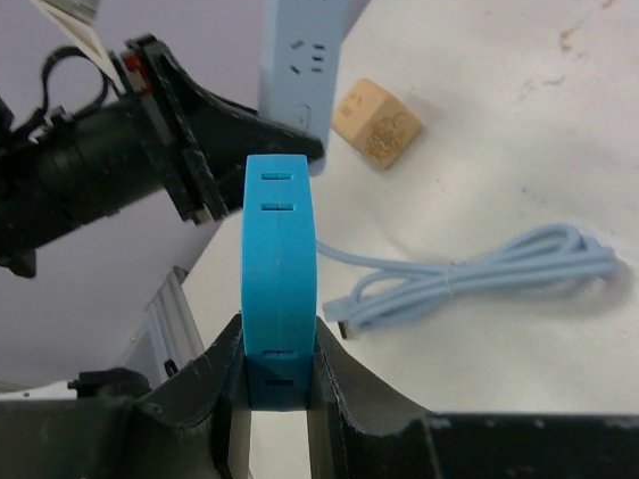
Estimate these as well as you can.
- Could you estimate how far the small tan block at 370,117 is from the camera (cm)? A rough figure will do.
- 40 cm.
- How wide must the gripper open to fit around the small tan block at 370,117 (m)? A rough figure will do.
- 0.08 m.
